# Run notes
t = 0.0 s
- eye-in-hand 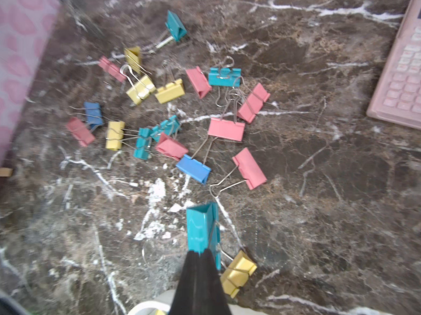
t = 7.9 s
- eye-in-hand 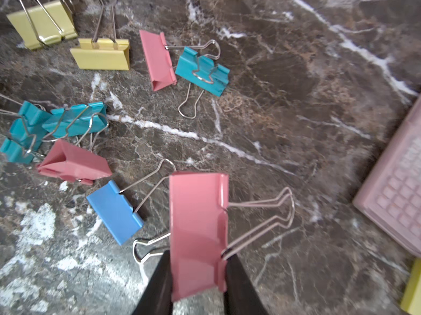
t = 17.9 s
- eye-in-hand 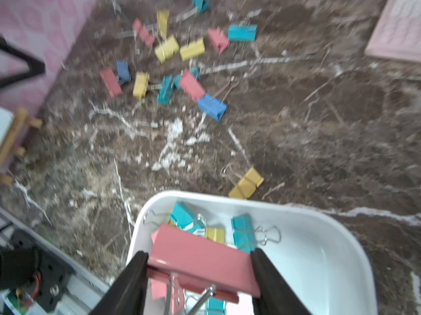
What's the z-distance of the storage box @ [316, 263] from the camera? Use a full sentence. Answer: The distance between the lens and the storage box @ [316, 263] is 22.4 cm.
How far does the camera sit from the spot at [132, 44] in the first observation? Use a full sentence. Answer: The spot at [132, 44] in the first observation lies at roughly 38.8 cm from the camera.
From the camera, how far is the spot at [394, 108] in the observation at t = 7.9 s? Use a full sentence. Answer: Judging by eye, the spot at [394, 108] in the observation at t = 7.9 s is 21.8 cm from the camera.
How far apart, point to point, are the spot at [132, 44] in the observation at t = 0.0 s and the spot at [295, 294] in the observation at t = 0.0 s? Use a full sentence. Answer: The spot at [295, 294] in the observation at t = 0.0 s lies at a distance from the spot at [132, 44] in the observation at t = 0.0 s of about 50.4 cm.
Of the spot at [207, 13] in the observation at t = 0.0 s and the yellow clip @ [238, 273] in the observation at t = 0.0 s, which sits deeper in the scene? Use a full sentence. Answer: Of the two, the spot at [207, 13] in the observation at t = 0.0 s and the yellow clip @ [238, 273] in the observation at t = 0.0 s, the farther is the spot at [207, 13] in the observation at t = 0.0 s.
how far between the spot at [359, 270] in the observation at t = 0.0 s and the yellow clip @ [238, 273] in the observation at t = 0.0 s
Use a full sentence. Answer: The spot at [359, 270] in the observation at t = 0.0 s and the yellow clip @ [238, 273] in the observation at t = 0.0 s are 13.6 cm apart.
